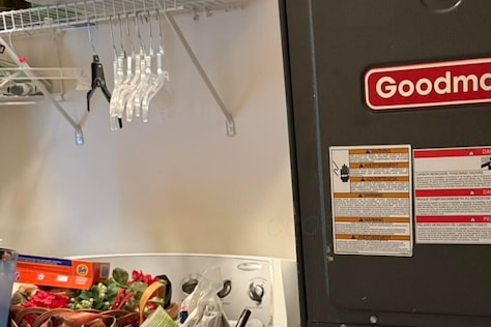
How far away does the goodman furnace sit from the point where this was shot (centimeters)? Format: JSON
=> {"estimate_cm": 118.8}
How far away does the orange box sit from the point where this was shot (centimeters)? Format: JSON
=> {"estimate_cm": 179.8}
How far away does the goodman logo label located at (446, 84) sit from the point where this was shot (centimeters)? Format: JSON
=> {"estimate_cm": 116.3}
